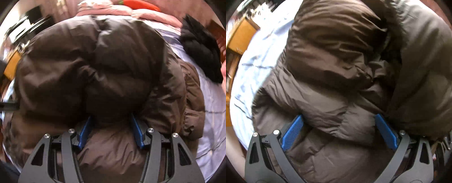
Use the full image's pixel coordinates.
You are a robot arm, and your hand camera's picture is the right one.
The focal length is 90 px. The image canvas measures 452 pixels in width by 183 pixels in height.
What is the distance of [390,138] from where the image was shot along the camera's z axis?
0.066 meters

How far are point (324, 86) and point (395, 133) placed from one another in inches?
4.26

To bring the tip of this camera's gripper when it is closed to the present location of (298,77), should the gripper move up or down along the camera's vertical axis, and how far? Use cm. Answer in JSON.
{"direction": "up", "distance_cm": 5.4}

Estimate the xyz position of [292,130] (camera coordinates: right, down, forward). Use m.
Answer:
(-0.049, 0.043, 0.077)

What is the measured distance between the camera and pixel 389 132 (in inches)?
2.72

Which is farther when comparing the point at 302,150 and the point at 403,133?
the point at 302,150

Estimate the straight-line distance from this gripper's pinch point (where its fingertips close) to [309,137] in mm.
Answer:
69

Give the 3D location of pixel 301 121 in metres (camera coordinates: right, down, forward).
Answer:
(-0.049, 0.042, 0.103)

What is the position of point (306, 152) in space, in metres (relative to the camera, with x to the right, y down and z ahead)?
(-0.055, 0.108, 0.115)

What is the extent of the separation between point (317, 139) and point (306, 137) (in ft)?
0.065

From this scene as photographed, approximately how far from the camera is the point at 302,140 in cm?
12.3

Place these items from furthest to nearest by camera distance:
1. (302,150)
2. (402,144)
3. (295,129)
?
(302,150) → (295,129) → (402,144)

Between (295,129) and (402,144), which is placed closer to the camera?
(402,144)

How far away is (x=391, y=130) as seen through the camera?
0.228ft

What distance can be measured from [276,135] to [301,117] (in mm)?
48

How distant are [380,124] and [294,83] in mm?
129

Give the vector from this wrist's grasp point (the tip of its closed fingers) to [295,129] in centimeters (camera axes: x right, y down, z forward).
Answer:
(-4.9, 1.0, -4.7)

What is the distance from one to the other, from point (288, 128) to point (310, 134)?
0.216 ft

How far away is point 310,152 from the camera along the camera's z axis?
11.6 cm

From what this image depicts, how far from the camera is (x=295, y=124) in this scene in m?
0.086

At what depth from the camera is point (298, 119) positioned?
96 mm

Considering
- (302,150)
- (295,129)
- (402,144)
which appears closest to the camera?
(402,144)

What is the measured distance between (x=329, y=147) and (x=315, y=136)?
1.22 inches

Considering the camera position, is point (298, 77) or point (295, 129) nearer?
point (295, 129)

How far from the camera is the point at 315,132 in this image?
0.130 metres

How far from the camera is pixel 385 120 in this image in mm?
87

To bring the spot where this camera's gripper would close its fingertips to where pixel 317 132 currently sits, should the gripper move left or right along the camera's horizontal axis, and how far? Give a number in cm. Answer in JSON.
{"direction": "left", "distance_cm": 3.6}
